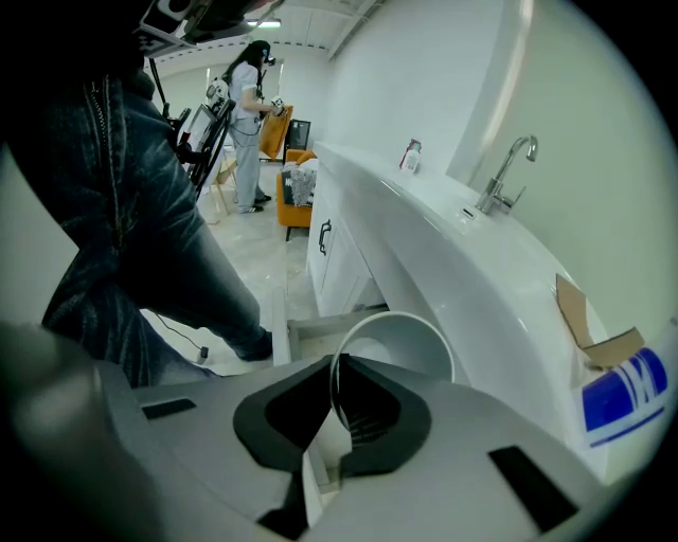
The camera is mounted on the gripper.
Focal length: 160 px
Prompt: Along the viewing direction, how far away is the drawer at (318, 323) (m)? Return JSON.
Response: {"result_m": 0.271}

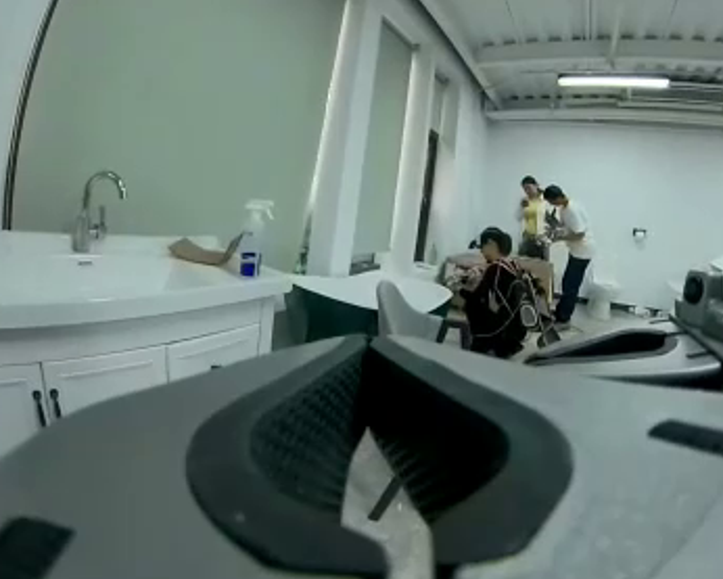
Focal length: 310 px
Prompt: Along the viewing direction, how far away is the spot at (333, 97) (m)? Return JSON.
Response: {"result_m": 1.747}

